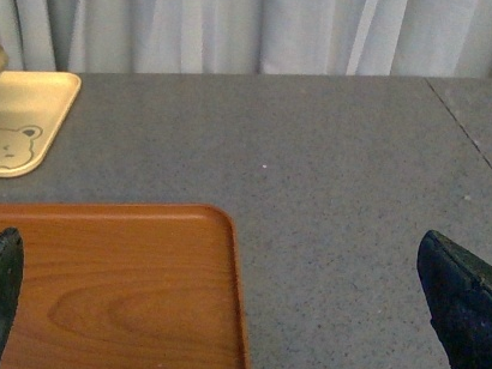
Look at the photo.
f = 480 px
Operator: Say the move that gets the fingers lined up with the brown tray located at (129, 327).
Robot: 47 millimeters to the left, 227 millimeters down.
Operator: Determine if the end effector, advanced 100 millimeters along its pointing direction, would still be short of the brown tray located at (129, 327). Reply YES or NO.
Robot: YES.
